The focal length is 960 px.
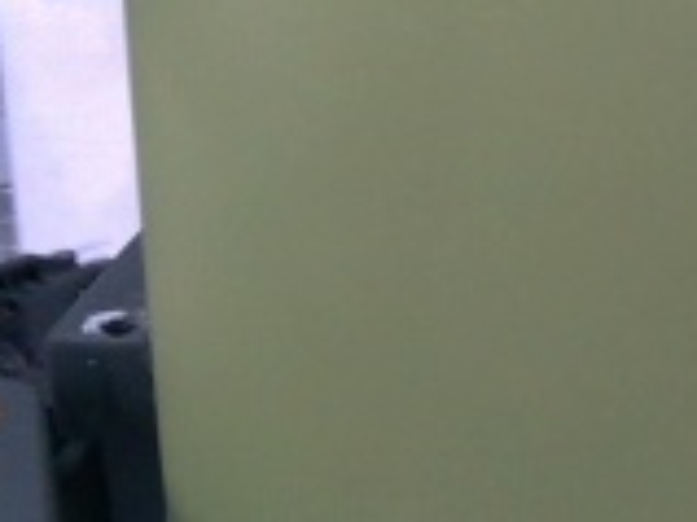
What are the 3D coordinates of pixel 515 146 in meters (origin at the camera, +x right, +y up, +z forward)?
(0.010, 0.007, 0.057)

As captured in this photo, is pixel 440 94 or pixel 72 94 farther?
pixel 72 94

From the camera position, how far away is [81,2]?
1.748 m

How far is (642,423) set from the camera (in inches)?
2.45

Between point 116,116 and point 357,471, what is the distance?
1.847m

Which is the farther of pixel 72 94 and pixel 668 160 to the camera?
pixel 72 94

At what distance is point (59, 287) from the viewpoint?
0.398 meters

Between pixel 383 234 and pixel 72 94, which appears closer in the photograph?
pixel 383 234

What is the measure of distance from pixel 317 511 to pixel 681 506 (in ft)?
0.081

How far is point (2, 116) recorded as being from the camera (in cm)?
175.9

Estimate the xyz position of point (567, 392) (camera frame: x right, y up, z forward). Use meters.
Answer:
(0.014, -0.009, 0.062)

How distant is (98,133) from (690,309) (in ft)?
6.104

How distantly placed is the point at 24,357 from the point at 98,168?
1.559 meters

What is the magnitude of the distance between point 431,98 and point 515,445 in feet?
0.079

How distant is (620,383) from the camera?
0.062 meters

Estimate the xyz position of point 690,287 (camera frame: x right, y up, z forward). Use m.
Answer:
(0.022, -0.002, 0.058)

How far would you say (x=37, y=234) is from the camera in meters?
1.869

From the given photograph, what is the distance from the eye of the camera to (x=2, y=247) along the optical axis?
6.084 feet

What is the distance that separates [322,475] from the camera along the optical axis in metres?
0.067

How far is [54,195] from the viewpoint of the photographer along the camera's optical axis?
1.853 meters
